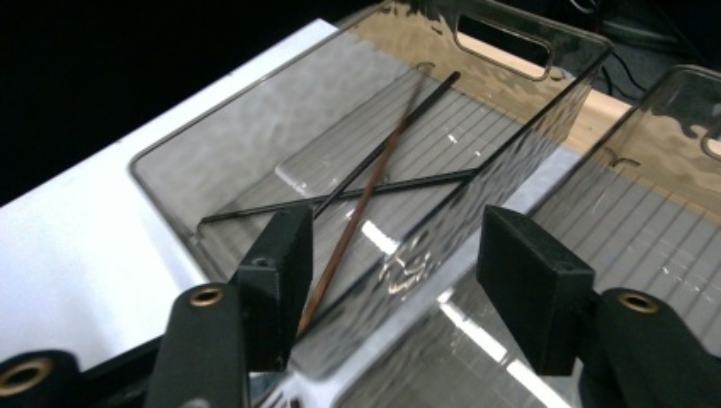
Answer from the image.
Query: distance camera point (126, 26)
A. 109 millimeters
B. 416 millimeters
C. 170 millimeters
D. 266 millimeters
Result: B
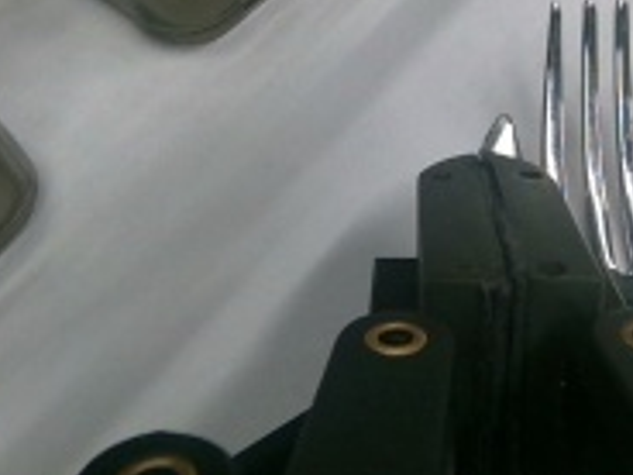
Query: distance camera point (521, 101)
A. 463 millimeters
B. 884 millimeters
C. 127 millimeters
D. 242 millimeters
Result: C
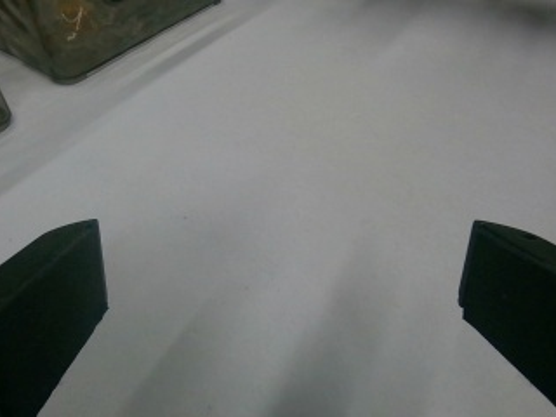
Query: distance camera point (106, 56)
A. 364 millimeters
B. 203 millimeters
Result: B
